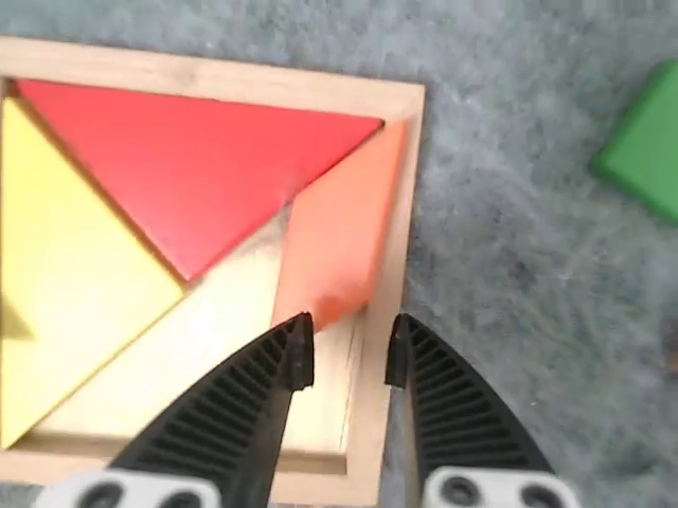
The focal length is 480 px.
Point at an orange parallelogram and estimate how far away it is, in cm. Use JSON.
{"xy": [342, 241], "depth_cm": 13.4}
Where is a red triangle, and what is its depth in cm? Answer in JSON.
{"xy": [201, 169], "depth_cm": 13.2}
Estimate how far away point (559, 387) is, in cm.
15.1
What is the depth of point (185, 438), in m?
0.085
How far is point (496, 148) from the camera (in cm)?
14.2
